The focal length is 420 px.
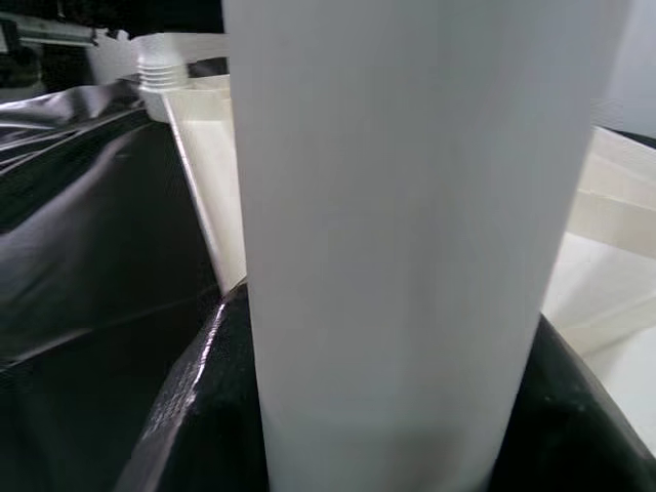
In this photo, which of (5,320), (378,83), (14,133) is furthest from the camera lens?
(14,133)

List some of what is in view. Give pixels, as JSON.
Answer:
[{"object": "white tube", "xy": [395, 236]}]

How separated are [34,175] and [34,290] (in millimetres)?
184

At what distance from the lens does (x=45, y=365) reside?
225 mm

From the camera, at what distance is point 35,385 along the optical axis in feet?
0.706

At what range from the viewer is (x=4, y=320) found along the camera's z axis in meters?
0.247

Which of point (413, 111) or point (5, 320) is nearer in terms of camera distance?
point (413, 111)

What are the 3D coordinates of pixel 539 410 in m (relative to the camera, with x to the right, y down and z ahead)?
(0.029, 0.023, 0.057)

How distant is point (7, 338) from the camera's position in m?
0.238

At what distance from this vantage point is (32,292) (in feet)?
0.870

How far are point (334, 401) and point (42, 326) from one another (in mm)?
258

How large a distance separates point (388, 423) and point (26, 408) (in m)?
0.226

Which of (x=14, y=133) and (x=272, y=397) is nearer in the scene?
(x=272, y=397)

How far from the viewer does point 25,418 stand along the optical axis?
0.201 meters

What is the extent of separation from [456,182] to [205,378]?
0.043 meters

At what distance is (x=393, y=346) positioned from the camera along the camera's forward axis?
2.06 inches

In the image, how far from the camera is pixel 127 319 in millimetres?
254

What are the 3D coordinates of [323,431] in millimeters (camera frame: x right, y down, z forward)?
(-1, 25, 56)
